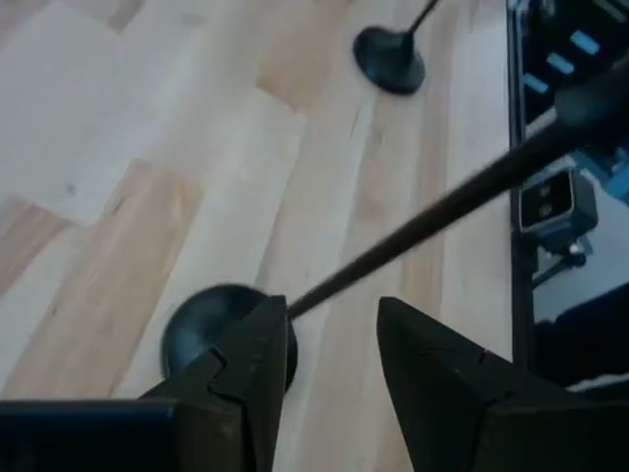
1. In terms of distance from the camera, by what margin does the spot at pixel column 509, row 130 exceed the spot at pixel column 309, row 54, in meters?
0.077
2. In terms of distance from the camera, by what margin does the spot at pixel column 374, row 342 exceed the spot at pixel column 188, row 334, in meters?
0.047
3. In terms of distance from the camera, by what margin does the spot at pixel column 489, row 218 exceed the spot at pixel column 260, row 232, in meters?
0.093
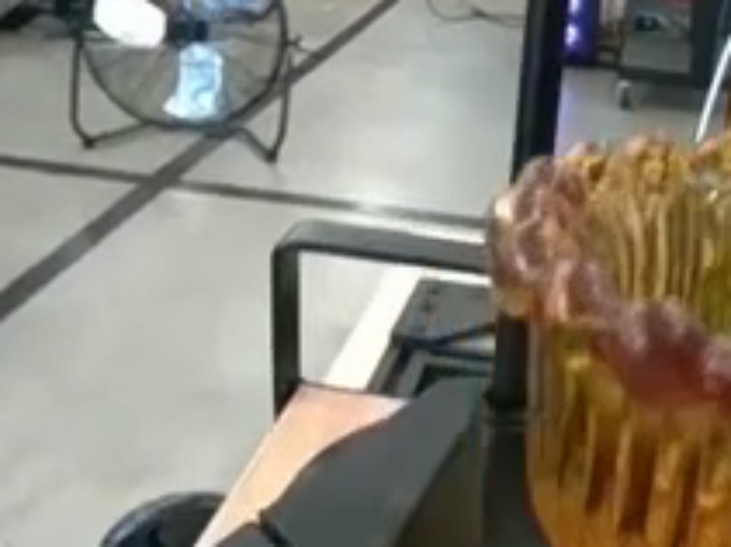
4. In terms of distance from the camera, by what margin does the spot at pixel column 639, row 112 exceed the spot at pixel column 653, row 417, in meters?
3.319
5. In terms of distance from the camera, by what margin does the spot at pixel column 400, row 19 exceed the spot at pixel column 150, row 1, in meters?
1.240
6. In terms of distance from the camera, by what margin does the spot at pixel column 112, row 178 exceed the spot at pixel column 150, row 479, in meters?
1.034
